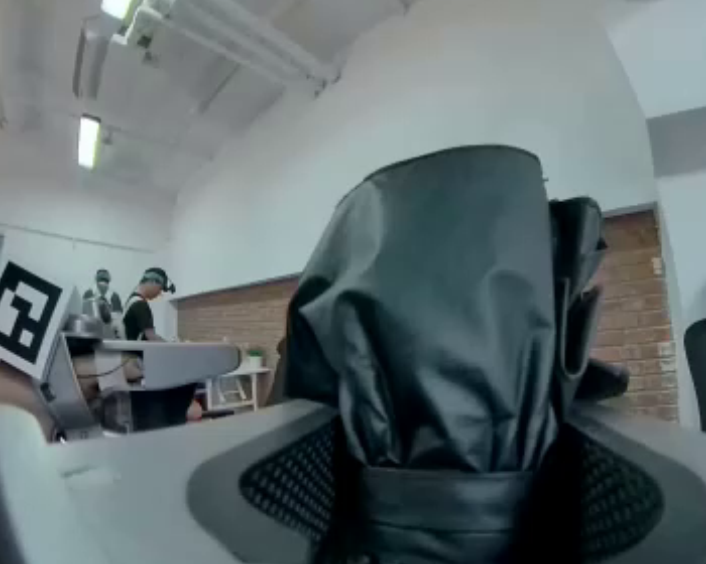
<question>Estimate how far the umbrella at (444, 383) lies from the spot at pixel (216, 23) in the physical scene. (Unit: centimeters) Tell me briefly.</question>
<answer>About 224.6 centimeters.</answer>
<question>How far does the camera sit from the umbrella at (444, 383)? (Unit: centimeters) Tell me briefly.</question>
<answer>Its depth is about 7.7 centimeters.</answer>
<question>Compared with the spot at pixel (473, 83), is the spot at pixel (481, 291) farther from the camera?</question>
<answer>No.</answer>
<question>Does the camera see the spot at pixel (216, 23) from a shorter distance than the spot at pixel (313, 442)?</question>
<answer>No.</answer>
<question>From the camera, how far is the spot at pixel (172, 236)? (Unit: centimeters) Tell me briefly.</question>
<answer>Approximately 462.6 centimeters.</answer>
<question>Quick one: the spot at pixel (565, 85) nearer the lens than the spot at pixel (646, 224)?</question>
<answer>No.</answer>
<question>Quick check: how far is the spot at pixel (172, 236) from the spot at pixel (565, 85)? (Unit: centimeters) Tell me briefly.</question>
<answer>About 521.8 centimeters apart.</answer>
